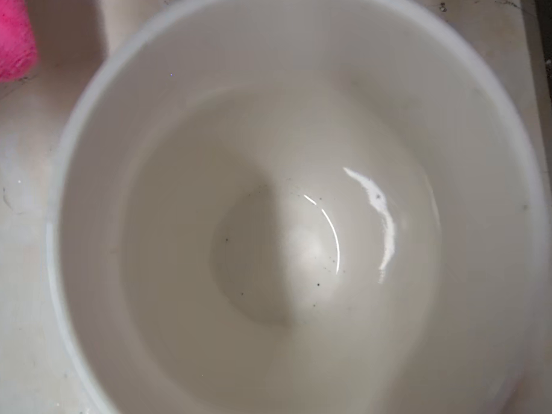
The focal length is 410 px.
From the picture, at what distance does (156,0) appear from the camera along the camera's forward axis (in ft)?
0.585

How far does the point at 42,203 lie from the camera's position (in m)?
0.164

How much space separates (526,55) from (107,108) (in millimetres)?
191

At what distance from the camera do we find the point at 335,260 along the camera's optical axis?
6.02 inches

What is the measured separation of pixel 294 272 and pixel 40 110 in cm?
11.9

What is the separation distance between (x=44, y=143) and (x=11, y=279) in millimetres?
53

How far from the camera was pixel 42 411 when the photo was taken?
5.97 inches

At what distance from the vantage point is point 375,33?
3.01 inches

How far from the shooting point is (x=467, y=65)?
0.070 meters

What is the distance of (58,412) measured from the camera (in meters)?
0.152

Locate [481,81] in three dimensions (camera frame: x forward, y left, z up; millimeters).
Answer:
(69, -34, 19)

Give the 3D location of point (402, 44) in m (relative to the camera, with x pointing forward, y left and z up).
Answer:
(0.075, -0.023, 0.027)

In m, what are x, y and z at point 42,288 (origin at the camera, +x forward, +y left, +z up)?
(0.159, 0.092, -0.031)

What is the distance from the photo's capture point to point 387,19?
0.072 meters

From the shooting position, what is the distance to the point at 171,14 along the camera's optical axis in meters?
0.068
